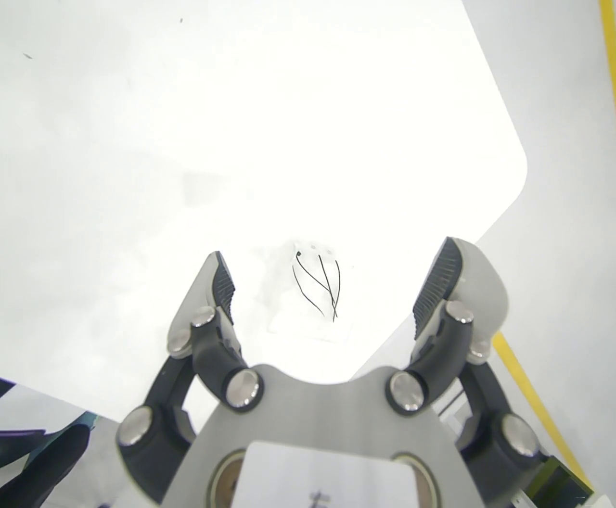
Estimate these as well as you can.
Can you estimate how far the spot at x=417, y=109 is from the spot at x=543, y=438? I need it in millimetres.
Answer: 3071 mm
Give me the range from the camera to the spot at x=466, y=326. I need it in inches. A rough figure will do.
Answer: 3 in
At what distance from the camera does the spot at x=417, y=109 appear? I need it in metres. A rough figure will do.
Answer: 0.26 m
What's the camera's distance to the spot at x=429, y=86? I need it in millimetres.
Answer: 253 mm
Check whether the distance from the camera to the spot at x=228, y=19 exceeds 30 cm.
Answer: No
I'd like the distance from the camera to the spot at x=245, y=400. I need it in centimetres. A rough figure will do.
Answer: 5 cm
